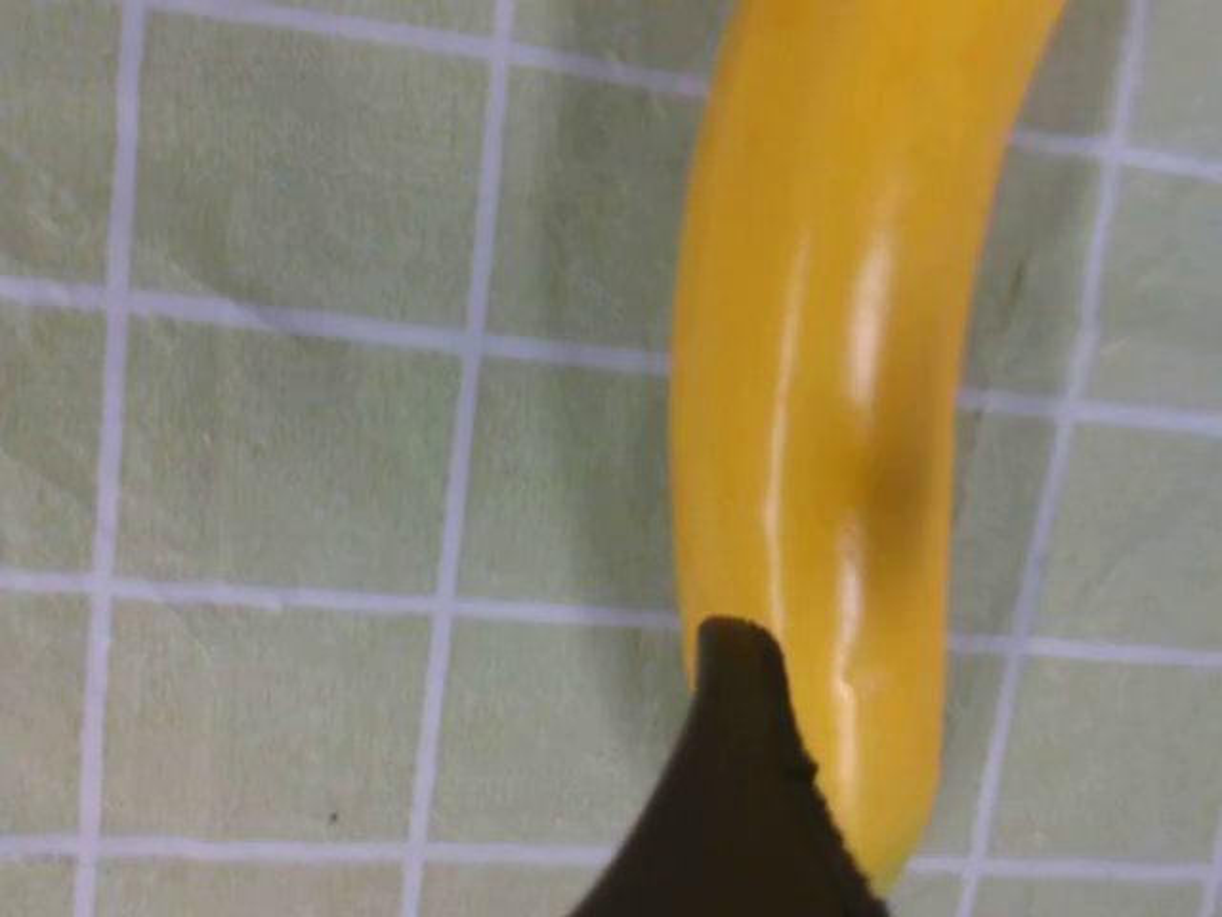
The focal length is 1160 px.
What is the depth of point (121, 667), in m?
0.177
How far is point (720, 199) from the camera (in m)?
0.148
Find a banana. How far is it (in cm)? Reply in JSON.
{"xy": [841, 383], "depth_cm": 14.4}
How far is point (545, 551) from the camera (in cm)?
18.4
